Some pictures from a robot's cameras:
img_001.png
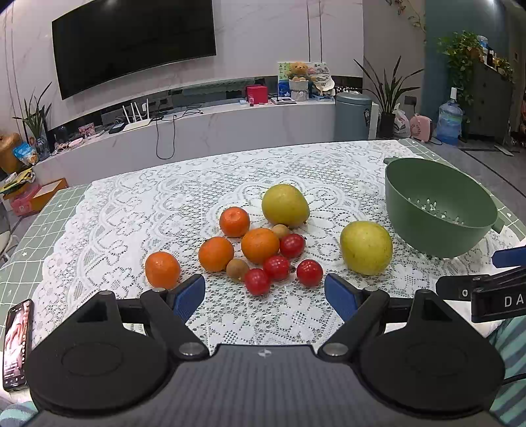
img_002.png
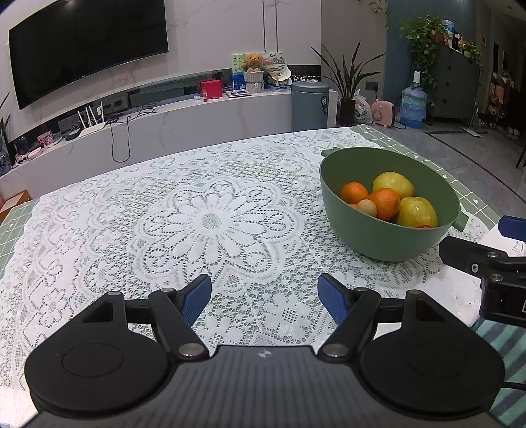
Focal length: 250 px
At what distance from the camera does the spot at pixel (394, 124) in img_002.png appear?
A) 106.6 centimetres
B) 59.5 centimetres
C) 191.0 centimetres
C) 191.0 centimetres

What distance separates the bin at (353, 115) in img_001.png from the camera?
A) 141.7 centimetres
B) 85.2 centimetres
A) 141.7 centimetres

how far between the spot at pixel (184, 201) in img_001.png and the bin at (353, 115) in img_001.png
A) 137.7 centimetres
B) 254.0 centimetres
A) 137.7 centimetres

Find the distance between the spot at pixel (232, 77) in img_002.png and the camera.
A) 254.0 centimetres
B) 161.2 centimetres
B) 161.2 centimetres

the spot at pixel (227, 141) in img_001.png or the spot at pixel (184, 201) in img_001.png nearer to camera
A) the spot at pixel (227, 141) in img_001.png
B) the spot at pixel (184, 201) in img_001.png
B) the spot at pixel (184, 201) in img_001.png

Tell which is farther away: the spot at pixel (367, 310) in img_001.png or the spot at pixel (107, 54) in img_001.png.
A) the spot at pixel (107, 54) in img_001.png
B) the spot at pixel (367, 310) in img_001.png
A) the spot at pixel (107, 54) in img_001.png

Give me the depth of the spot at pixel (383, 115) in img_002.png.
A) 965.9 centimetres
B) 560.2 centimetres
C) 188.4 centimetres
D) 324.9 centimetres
C) 188.4 centimetres

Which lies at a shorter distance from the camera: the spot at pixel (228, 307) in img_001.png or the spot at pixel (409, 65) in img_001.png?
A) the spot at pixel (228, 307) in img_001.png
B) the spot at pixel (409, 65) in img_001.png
A) the spot at pixel (228, 307) in img_001.png

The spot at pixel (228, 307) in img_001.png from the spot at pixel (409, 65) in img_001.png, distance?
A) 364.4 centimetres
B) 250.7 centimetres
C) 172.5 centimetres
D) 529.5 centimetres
B) 250.7 centimetres

